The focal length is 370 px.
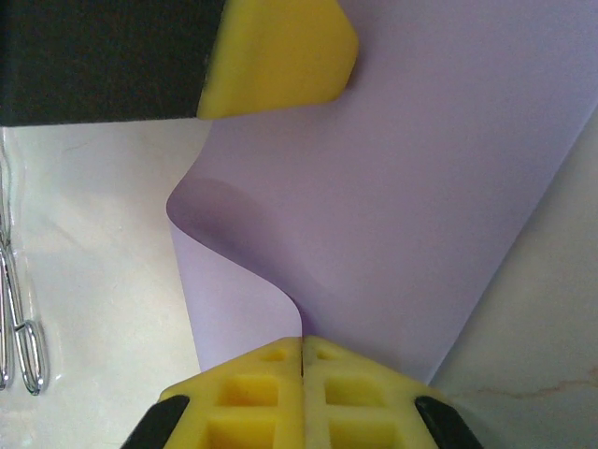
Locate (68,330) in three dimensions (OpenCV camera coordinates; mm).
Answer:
(-128, 60, 204)

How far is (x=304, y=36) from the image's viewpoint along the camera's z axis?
0.070 meters

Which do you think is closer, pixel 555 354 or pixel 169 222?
pixel 555 354

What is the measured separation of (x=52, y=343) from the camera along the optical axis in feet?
0.719

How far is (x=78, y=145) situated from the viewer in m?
0.191

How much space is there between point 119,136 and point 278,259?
0.106 m

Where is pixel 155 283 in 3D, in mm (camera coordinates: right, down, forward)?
(-58, 24, 151)

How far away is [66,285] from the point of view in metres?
0.205

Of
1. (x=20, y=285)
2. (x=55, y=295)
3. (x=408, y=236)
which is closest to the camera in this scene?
(x=408, y=236)

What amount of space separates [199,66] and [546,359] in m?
0.084

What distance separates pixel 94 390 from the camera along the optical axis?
0.614 ft

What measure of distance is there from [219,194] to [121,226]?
69 mm

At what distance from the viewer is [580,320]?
0.221 feet

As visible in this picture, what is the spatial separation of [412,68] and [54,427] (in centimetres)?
27.3

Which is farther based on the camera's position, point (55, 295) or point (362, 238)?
point (55, 295)

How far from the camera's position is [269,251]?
0.112 metres

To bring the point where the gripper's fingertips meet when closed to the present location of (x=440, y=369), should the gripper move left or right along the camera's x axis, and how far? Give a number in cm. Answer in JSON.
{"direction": "right", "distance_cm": 3.1}

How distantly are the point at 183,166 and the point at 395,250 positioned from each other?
0.284 ft

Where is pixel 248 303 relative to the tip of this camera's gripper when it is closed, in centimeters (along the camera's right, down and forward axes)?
(-1.7, -0.9, 2.1)

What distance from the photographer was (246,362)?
7.6 cm

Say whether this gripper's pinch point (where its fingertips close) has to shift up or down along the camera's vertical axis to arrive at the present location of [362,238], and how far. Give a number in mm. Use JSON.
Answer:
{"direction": "up", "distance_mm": 30}

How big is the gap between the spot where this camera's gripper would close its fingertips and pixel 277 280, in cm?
2.5

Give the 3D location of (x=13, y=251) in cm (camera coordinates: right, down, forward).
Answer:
(-20.0, 1.9, 25.6)

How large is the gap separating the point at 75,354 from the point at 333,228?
0.180 metres

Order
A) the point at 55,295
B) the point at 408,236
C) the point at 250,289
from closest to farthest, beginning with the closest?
the point at 408,236, the point at 250,289, the point at 55,295

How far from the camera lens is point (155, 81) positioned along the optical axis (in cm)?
6.1
